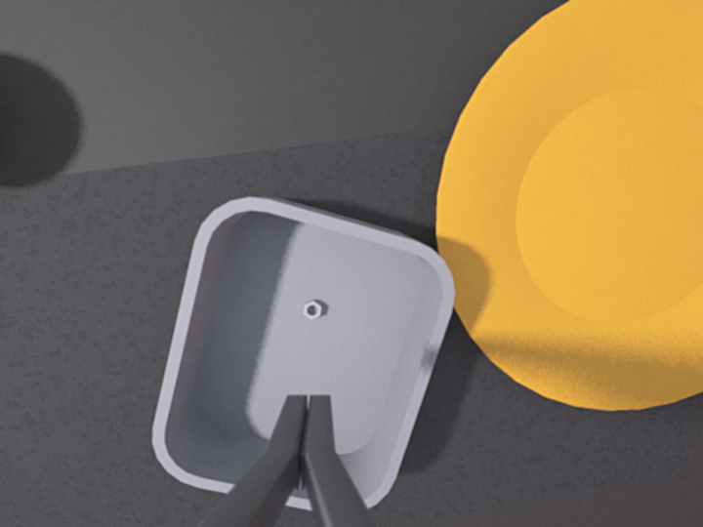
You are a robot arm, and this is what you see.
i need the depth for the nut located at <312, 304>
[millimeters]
About 227 millimeters.
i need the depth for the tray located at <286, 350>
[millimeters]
About 237 millimeters.
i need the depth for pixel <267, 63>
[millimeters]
About 212 millimeters.
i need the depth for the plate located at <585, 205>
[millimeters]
About 231 millimeters.
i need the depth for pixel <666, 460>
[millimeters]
About 270 millimeters.
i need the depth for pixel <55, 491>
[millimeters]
About 247 millimeters.
